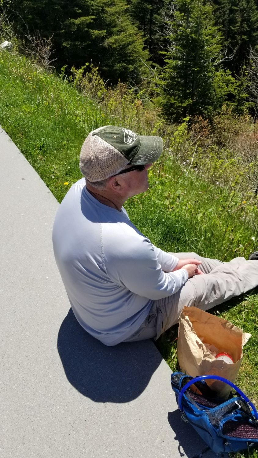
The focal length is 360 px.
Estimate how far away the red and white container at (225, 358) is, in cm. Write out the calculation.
Edges: (216, 355), (233, 362)
Physical size ≈ 10.8 cm
Size in pixels = √((233 - 216)² + (362 - 355)²) = 18 px
Distance from the camera = focal length × physical size / size in pixels = 360 × 10.8 / 18 = 216.0 cm
